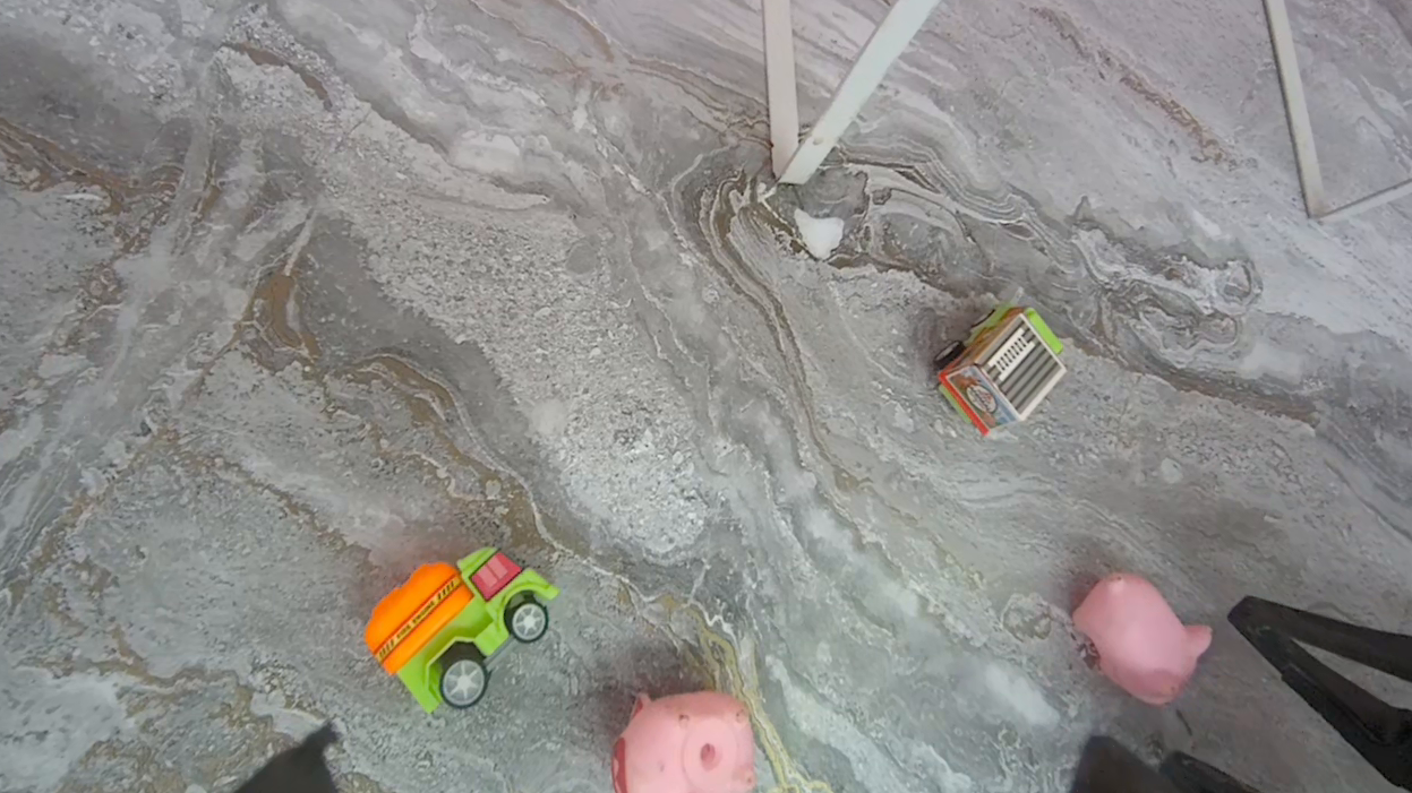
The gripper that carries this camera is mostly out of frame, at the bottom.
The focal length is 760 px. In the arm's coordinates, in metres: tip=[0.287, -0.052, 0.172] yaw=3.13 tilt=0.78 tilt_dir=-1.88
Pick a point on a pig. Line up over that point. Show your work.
Pig: at (683, 757)
Going straight down, the gripper lands at: (566, 650)
Offset right in the image: about 0.031 m
Offset up in the image: about -0.026 m
Image right, in the arm's axes = (cos(yaw), sin(yaw)) = (cos(3.13), sin(3.13)) = (-1.000, 0.012)
Image up, in the arm's axes = (-sin(yaw), cos(yaw)) = (-0.012, -1.000)
Move = offset right * image right + offset up * image up = 0.031 * (-1.000, 0.012) + (-0.026) * (-0.012, -1.000) = (-0.031, 0.026) m
New position = tip + move = (0.287, -0.052) + (-0.031, 0.026) = (0.256, -0.026) m
Length of the move = sqrt((-0.031)^2 + 0.026^2) = 0.040 m
Already lined up (within 0.02 m)? 0.040 >= 0.02, so no
